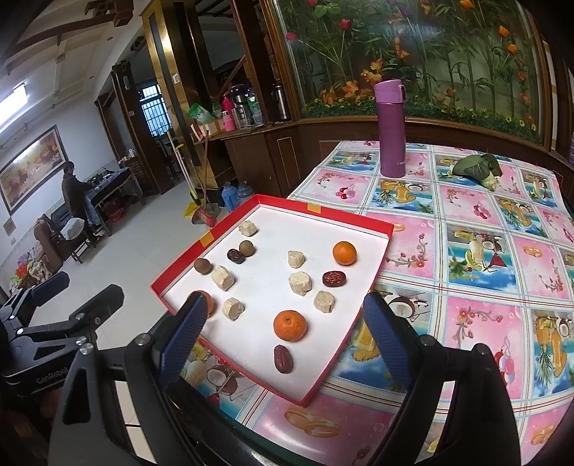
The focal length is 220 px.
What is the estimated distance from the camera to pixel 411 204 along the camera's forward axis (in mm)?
358

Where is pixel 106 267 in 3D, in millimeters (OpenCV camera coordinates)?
(-2056, 366, 1918)

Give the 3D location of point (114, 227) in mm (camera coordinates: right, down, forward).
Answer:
(-2743, -137, 2785)

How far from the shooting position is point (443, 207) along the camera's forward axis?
33.0 cm

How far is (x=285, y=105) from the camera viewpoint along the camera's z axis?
1435mm

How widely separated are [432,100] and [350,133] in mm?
598

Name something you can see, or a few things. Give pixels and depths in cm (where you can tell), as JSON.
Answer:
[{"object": "red-rimmed white tray", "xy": [230, 226], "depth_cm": 38.4}, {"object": "table", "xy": [502, 287]}, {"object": "purple flask", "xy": [392, 129], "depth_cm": 38.5}]

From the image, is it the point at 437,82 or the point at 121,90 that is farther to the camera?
the point at 121,90

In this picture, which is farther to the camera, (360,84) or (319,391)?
(360,84)

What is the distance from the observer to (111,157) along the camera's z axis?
3444 mm

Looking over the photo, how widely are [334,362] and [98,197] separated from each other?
3.628 m

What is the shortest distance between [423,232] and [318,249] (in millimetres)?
173

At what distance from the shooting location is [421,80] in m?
0.857

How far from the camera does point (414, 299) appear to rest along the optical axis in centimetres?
21.9

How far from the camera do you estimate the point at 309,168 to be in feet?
5.250

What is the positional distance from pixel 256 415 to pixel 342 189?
1.390 feet

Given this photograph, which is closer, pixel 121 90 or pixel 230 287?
pixel 230 287

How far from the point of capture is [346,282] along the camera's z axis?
0.853 feet
